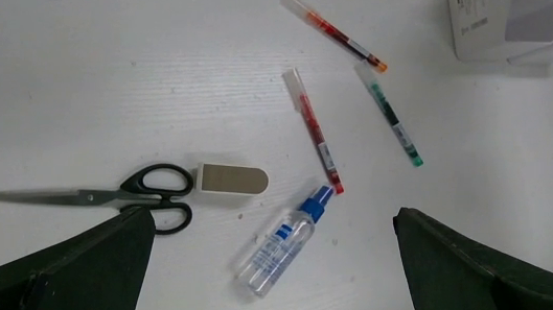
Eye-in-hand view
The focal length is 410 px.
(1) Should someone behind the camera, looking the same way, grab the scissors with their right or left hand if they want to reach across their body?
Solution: right
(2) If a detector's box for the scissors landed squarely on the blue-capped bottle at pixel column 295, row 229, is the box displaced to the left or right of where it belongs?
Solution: right
